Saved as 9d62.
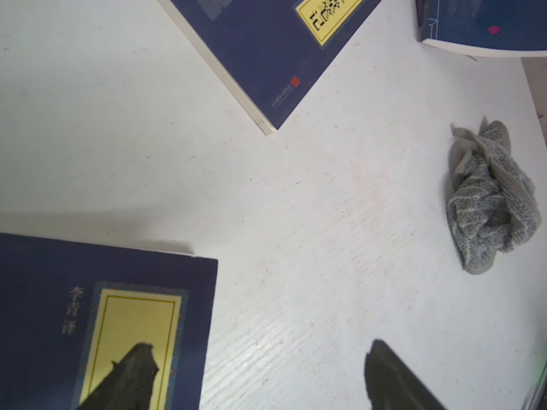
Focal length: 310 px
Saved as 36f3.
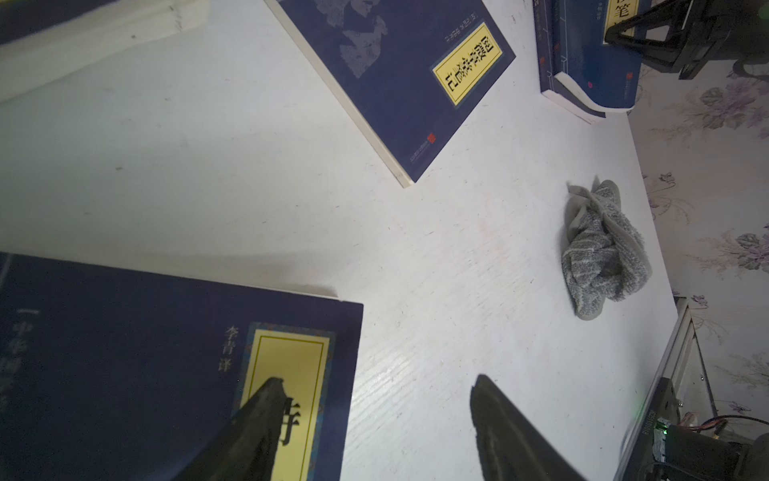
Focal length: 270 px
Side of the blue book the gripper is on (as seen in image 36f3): left
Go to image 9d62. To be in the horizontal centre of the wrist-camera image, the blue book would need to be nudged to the left.
